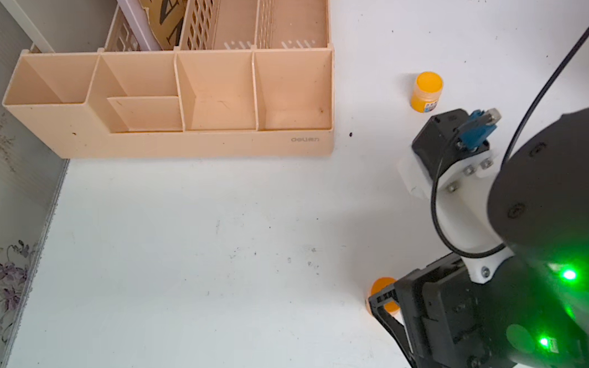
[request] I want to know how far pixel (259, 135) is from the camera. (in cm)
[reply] about 41.0 cm
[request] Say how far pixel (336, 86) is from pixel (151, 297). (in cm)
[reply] about 32.3 cm
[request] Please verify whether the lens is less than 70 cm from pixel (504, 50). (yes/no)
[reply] yes
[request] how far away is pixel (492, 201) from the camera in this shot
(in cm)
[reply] about 13.9 cm
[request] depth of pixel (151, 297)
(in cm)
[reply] about 38.0 cm
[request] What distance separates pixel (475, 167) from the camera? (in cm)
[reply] about 21.6 cm
